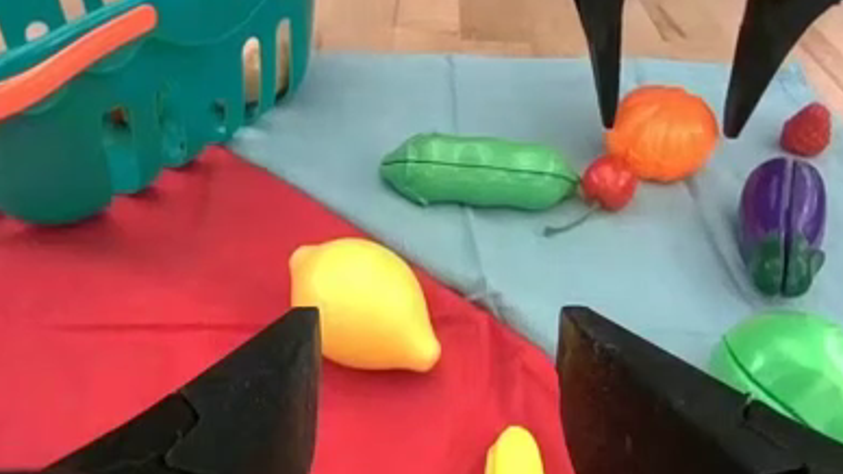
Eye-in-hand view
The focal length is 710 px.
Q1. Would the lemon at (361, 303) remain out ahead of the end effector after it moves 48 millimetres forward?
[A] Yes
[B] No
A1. [A]

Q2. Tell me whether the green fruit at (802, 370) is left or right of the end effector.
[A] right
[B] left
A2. [A]

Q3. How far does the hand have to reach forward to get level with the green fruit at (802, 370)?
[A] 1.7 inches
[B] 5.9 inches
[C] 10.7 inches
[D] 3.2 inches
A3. [D]

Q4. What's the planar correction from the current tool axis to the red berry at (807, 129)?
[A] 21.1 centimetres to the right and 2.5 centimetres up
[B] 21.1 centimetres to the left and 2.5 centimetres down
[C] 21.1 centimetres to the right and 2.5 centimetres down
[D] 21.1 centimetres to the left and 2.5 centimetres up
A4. [C]

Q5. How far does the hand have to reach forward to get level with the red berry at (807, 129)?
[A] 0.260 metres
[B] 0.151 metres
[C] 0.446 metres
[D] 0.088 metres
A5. [A]

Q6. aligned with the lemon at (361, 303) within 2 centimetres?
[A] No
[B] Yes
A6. [A]

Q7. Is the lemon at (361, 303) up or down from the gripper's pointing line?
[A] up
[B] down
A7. [B]

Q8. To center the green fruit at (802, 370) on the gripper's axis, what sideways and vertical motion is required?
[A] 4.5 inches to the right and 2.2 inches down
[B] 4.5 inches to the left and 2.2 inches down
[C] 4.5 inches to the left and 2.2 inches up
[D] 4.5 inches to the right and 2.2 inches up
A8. [A]

